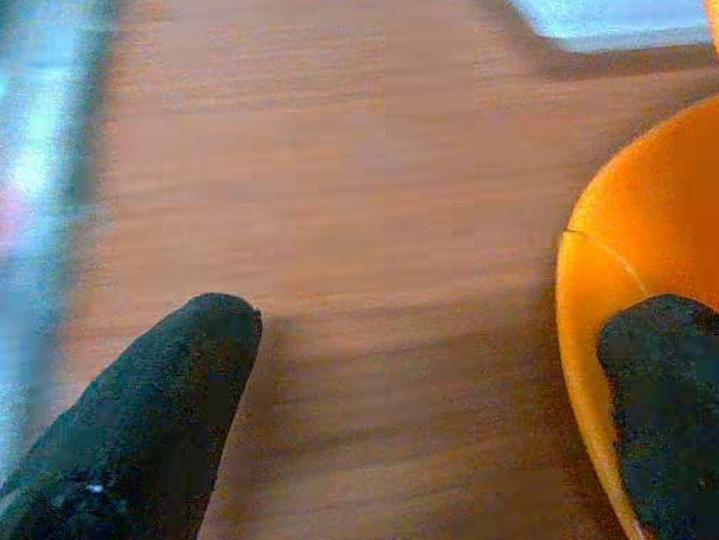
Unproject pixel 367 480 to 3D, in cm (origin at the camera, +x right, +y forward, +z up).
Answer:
(0.2, 10.4, -3.9)

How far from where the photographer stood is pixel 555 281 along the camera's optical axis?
127 millimetres

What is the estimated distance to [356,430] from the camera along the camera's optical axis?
0.11 m

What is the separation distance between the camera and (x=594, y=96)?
0.17 m

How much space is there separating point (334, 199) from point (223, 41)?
0.279 feet

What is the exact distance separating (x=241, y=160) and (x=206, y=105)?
28mm

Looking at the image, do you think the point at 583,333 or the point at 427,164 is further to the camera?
the point at 427,164

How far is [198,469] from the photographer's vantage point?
75 mm

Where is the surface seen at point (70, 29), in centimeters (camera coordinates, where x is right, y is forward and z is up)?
(-9.6, 18.8, 7.9)

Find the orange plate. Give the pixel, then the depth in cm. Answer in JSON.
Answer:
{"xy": [597, 287], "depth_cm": 10.5}

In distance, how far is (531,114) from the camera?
16.3 centimetres

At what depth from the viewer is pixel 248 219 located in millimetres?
143

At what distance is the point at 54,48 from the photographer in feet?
0.59

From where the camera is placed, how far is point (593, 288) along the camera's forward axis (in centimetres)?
10.5

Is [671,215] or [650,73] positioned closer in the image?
[671,215]

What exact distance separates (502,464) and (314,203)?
78 mm

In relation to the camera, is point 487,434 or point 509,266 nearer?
point 487,434

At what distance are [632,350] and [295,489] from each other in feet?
0.21
